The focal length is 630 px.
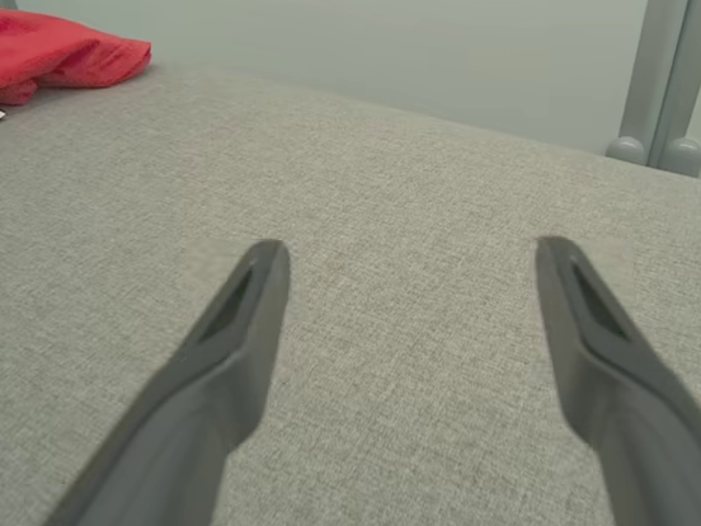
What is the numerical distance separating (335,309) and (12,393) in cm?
11.2

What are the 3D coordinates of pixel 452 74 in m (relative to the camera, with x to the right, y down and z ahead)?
(0.115, -0.209, 0.671)

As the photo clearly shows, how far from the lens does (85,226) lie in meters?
0.287

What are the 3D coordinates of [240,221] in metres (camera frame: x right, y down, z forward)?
(-0.049, -0.019, 0.285)

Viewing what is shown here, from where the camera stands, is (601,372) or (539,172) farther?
(539,172)

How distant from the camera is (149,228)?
285mm

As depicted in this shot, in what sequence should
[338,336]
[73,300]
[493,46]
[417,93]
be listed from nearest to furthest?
[338,336] → [73,300] → [493,46] → [417,93]

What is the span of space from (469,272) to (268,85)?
26.3 centimetres

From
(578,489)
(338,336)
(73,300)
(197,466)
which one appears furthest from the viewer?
(73,300)

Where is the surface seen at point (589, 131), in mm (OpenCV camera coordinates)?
(254, -138, 634)

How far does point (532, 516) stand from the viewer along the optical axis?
172 millimetres

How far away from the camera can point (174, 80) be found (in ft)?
1.479

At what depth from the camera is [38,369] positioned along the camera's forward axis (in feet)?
0.732

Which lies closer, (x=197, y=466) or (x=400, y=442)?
(x=197, y=466)

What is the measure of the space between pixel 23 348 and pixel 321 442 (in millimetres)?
117

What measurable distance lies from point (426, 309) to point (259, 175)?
0.130 metres

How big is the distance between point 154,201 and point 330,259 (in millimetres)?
99

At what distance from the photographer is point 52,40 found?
0.406m

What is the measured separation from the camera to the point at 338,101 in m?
0.424

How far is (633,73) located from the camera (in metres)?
0.581

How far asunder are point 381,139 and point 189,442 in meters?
0.302

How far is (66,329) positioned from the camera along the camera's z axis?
237 millimetres

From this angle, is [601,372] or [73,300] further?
[73,300]
